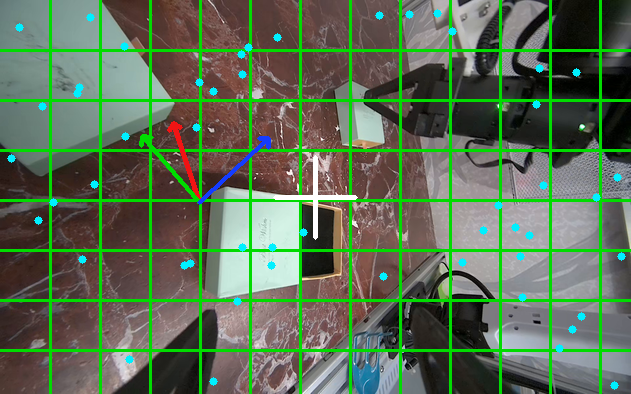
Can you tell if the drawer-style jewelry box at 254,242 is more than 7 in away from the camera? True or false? True.
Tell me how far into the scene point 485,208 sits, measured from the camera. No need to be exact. 25 in.
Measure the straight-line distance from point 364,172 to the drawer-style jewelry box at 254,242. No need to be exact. 11 in.
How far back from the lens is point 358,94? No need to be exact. 15 in.
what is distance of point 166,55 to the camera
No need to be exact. 8 in.
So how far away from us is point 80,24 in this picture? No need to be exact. 6 in.
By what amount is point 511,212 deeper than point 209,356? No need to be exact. 20 in.
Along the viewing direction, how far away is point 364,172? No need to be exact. 17 in.
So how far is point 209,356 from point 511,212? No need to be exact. 30 in.
